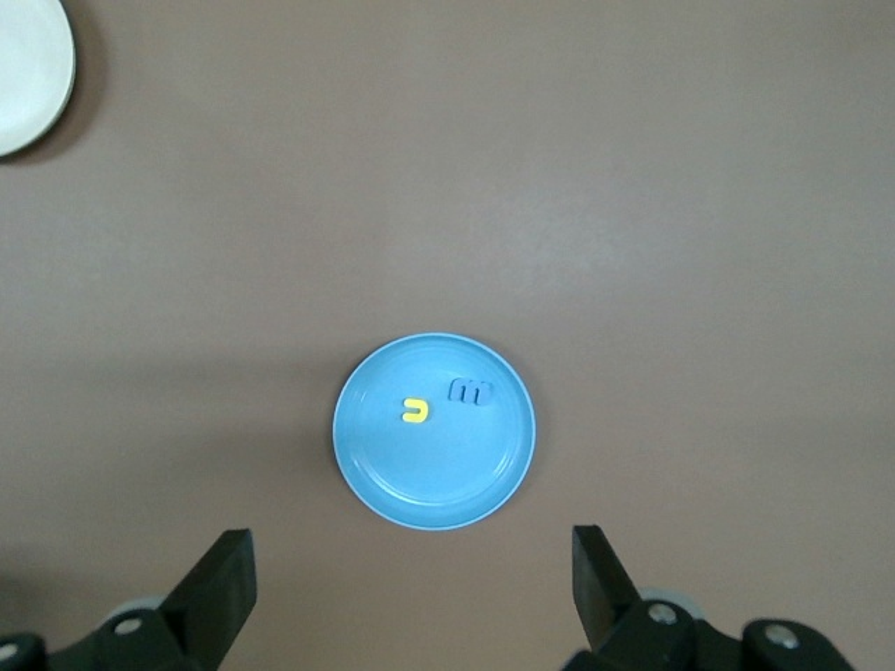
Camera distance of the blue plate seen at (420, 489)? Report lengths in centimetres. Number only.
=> 55.2
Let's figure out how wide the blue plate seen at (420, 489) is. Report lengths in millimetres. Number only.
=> 200
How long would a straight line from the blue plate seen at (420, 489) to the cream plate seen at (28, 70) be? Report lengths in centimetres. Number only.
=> 55.7
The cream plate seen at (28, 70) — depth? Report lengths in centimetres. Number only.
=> 51.6
